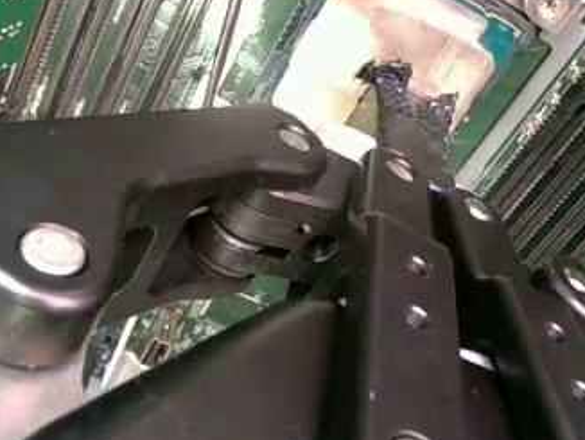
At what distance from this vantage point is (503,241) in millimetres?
121

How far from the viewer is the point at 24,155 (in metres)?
0.081

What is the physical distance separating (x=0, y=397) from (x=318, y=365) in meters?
0.032

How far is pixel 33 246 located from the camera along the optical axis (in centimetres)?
7.1

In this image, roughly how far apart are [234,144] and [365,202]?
0.021 metres

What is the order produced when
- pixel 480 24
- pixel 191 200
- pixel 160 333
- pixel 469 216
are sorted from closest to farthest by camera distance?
pixel 191 200
pixel 469 216
pixel 480 24
pixel 160 333

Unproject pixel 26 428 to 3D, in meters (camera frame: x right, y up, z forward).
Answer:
(-0.024, -0.019, 0.067)

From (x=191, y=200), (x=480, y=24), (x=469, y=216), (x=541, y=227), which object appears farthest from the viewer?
(x=541, y=227)

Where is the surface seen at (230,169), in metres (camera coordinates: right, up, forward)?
(-0.008, 0.007, 0.100)

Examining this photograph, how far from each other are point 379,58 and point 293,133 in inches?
2.22

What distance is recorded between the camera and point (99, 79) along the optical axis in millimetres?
176

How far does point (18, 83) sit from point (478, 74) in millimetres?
110

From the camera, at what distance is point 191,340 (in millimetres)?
232

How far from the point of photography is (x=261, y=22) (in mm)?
165

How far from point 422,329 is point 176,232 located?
0.132 feet

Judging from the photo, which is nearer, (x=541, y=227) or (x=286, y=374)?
(x=286, y=374)

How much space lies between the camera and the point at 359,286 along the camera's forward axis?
0.086 meters

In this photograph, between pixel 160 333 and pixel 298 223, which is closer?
pixel 298 223

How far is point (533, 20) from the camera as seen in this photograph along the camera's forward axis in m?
0.157

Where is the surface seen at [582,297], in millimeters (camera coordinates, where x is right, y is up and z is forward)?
(46, -12, 111)

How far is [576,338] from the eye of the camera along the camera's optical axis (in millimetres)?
97

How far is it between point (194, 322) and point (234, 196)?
128 millimetres

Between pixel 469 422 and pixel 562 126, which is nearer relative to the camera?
pixel 469 422
